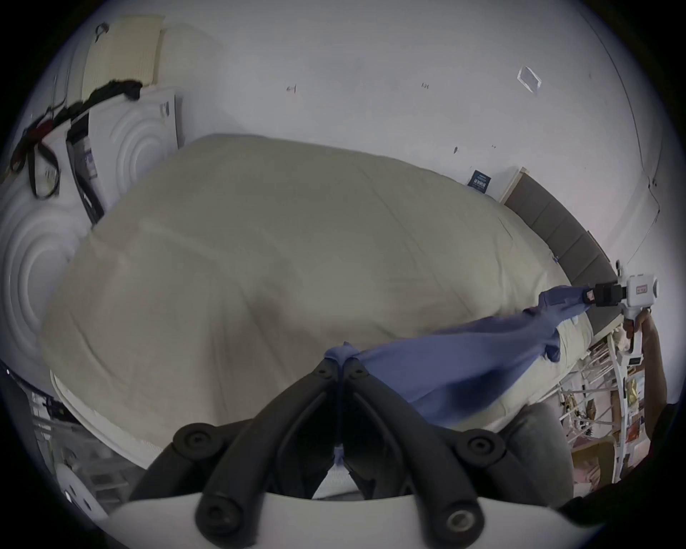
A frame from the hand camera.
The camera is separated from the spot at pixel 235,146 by 63.9 cm.
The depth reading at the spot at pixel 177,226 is 31.3 cm.
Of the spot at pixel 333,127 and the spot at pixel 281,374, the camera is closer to the spot at pixel 281,374.
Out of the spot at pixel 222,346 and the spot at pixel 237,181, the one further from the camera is the spot at pixel 237,181.
